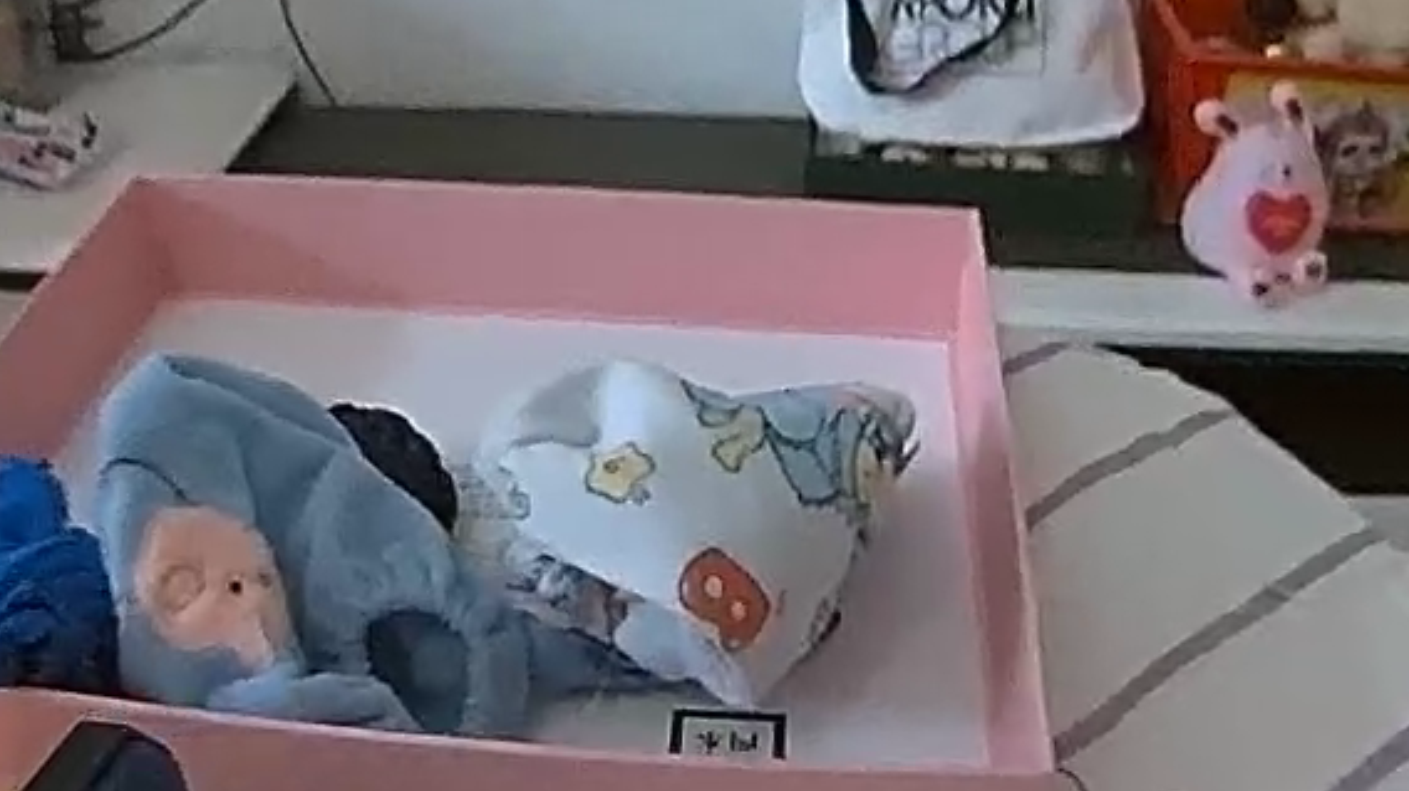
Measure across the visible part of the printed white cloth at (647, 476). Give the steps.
Physical size ≈ 8.3 cm
Edges: (511, 413), (853, 572)
Size in the image = √((853 - 511)² + (572 - 413)²) = 377 px
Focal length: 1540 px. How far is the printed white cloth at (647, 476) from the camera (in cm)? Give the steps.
Distance from the camera = focal length × physical size / size in the image = 1540 × 8.3 / 377 = 33.9 cm
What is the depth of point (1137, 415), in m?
0.48
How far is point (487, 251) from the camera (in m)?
0.50
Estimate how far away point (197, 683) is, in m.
0.30
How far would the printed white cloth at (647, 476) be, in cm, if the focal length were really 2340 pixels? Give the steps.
Distance from the camera = focal length × physical size / size in the image = 2340 × 8.3 / 377 = 51.5 cm
